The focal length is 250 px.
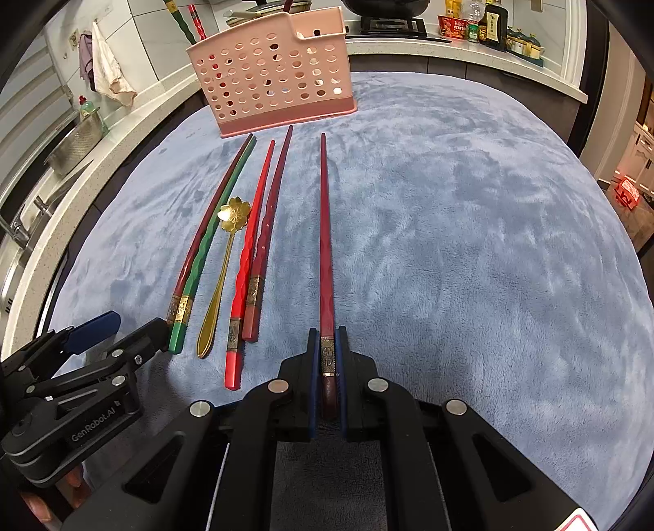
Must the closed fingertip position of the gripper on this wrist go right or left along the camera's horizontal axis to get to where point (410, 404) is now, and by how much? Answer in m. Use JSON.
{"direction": "right", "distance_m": 0.023}

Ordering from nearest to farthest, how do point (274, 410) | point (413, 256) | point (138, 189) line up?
point (274, 410) → point (413, 256) → point (138, 189)

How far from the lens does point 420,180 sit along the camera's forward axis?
173 millimetres

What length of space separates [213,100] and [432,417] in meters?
0.363

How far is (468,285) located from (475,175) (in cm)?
10.4

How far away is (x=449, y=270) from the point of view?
0.133 m

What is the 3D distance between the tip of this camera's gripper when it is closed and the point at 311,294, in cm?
3.0

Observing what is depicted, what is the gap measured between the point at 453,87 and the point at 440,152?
0.248 m

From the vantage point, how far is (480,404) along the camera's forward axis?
93 mm

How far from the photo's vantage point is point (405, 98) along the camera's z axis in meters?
0.261

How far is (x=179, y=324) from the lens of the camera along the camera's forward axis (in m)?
0.140

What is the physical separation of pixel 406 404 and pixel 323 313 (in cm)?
7.2

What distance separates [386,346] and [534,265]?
0.111 meters

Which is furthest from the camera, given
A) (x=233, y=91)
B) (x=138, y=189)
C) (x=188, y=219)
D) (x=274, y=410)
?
(x=138, y=189)

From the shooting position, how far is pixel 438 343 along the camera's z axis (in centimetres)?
11.4

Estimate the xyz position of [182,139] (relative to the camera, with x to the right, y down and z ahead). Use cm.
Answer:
(-24.8, -23.0, 33.3)

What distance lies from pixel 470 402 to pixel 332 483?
0.075 metres

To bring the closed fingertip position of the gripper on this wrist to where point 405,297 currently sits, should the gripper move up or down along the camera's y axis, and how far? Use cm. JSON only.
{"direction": "up", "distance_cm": 2.4}

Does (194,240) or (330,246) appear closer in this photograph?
(330,246)

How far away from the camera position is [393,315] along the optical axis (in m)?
0.126

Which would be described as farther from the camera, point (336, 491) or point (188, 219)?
point (188, 219)

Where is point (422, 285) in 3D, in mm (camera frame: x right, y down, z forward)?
(51, 6, 132)

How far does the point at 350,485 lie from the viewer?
0.085m

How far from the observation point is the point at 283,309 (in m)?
0.139

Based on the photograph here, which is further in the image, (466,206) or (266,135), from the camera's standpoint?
(266,135)

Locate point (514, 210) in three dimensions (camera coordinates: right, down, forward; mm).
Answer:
(137, -48, 146)

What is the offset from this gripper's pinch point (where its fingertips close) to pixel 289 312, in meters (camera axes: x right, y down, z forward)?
(-0.023, -0.016, 0.008)
